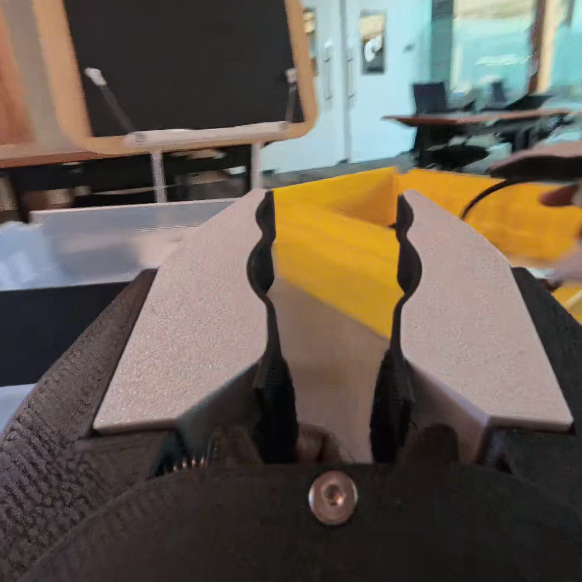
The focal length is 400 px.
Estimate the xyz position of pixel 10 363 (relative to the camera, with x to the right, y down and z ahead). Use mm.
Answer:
(-193, 45, 317)

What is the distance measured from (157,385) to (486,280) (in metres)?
0.068

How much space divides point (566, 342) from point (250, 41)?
1.932ft

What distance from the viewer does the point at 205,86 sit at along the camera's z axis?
0.505 meters

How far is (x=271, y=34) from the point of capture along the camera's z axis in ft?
1.745

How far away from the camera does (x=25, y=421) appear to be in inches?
2.82

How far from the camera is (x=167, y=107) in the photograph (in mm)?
492

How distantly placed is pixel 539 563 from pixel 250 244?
7.8cm

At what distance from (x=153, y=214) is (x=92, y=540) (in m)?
0.390

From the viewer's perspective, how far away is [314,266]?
0.397 metres

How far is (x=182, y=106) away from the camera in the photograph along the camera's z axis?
19.61 inches

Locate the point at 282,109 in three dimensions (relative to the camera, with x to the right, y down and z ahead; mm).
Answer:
(-12, -271, 553)

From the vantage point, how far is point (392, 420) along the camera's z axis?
0.836 feet

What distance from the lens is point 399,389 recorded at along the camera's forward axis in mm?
76

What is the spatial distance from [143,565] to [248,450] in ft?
0.055

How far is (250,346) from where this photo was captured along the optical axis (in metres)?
0.078

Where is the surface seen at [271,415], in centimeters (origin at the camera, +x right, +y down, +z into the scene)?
(-1.0, 7.2, 26.4)
